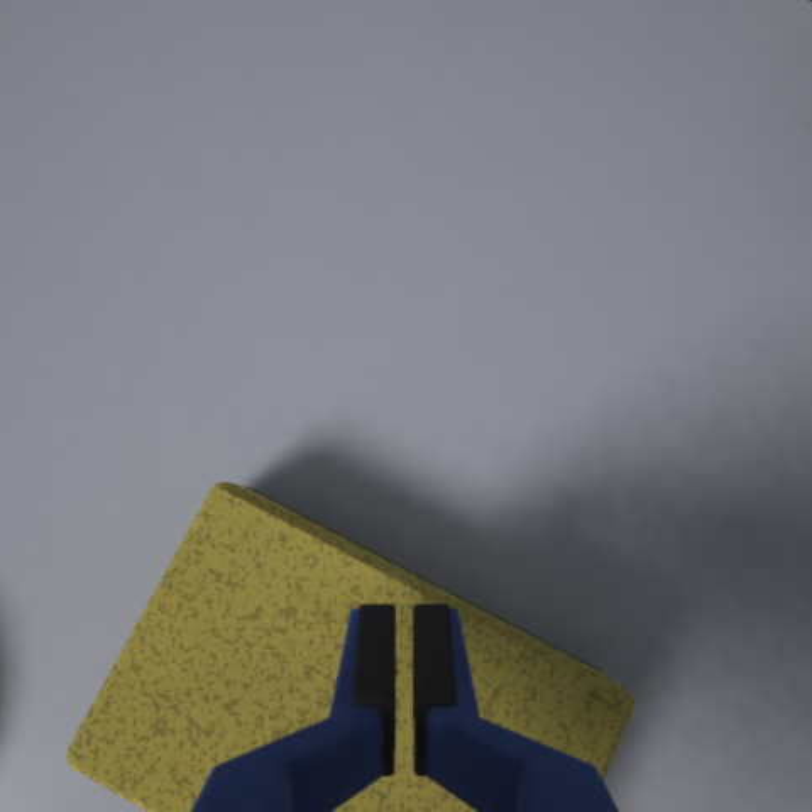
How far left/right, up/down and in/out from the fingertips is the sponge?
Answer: 29 mm left, 16 mm down, 11 mm forward
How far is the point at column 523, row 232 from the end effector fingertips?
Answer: 121 mm
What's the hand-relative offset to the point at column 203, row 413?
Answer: 56 mm left, 15 mm up, 68 mm forward
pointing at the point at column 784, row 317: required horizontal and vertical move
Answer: 109 mm right, 37 mm up
